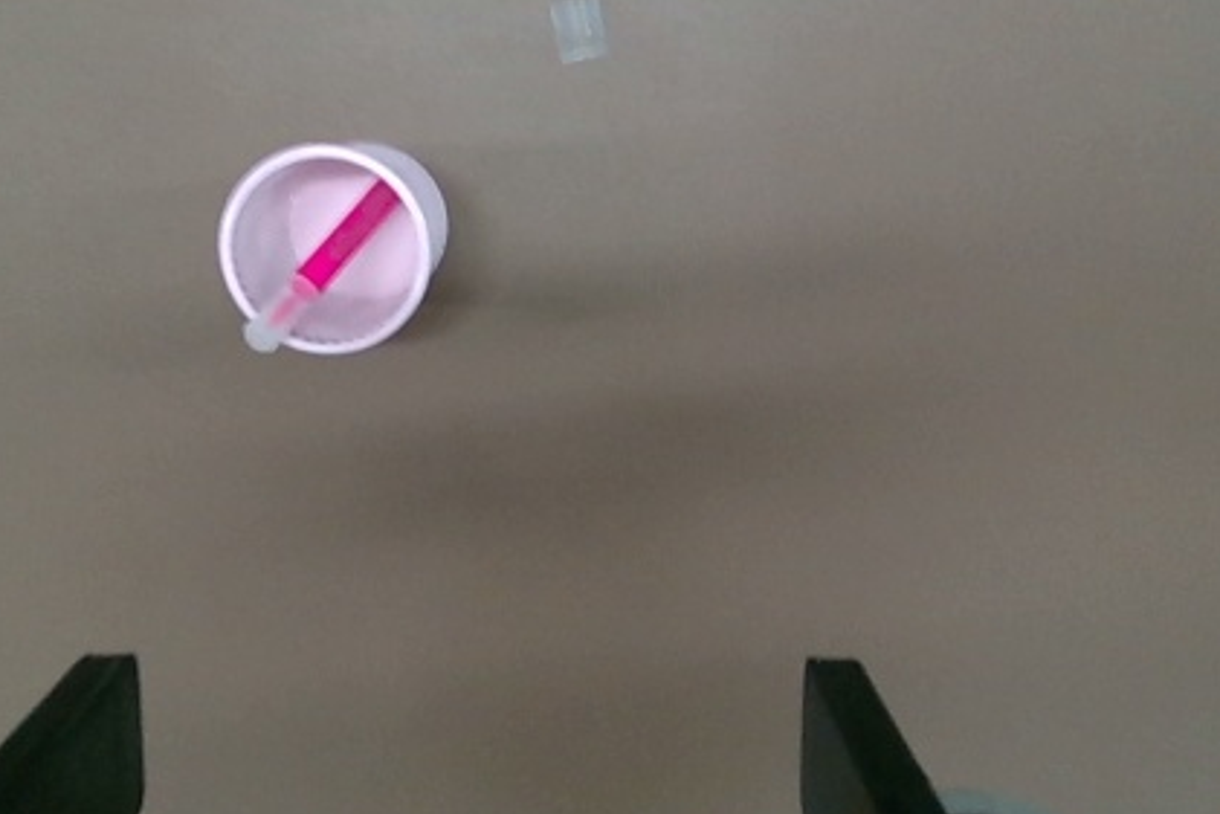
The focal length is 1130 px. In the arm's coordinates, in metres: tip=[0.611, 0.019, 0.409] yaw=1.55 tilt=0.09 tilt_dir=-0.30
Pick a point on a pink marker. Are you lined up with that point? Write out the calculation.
Pink marker: pixel (270, 325)
Going straight down, the gripper lands at: (548, 238)
Error right in the image ~ -0.119 m
Error up in the image ~ -0.021 m
Image right, in the arm's axes = (cos(yaw), sin(yaw)) = (cos(1.55), sin(1.55)) = (0.021, 1.000)
Image up, in the arm's axes = (-sin(yaw), cos(yaw)) = (-1.000, 0.021)
Move = error right * image right + error up * image up = -0.119 * (0.021, 1.000) + (-0.021) * (-1.000, 0.021) = (0.019, -0.119) m
Goal = tip + move = (0.611, 0.019) + (0.019, -0.119) = (0.630, -0.100) m
Length of the move = sqrt(0.019**2 + (-0.119)**2) = 0.121 m
Lined up (within 0.02 m)? 0.121 >= 0.02, so no
